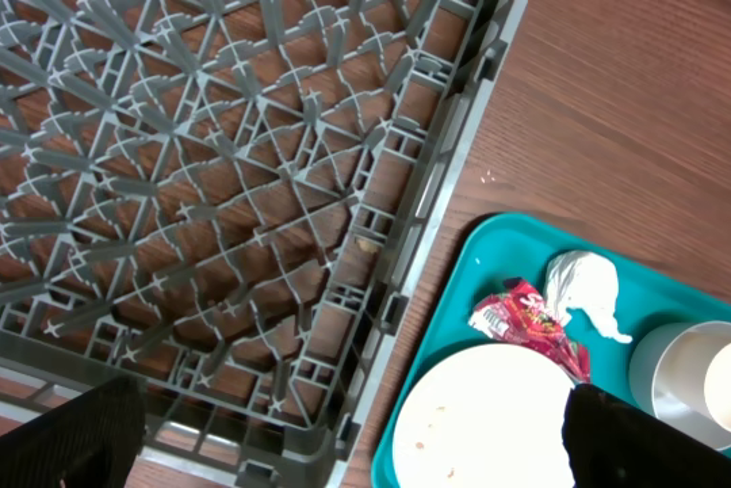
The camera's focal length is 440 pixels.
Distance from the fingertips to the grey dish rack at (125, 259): 334 mm.
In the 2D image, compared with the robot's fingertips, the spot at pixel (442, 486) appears lower.
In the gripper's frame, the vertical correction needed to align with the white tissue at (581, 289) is 136 mm down.
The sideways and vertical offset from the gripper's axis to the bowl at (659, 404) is 272 mm right and 228 mm down.
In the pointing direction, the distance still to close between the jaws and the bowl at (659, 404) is 218 mm.
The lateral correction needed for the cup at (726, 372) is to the right.
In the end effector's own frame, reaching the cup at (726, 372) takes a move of 296 mm right, 171 mm down and 198 mm forward.
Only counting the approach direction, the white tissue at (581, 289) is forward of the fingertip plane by 265 mm.
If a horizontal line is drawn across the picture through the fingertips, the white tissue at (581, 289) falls above it.
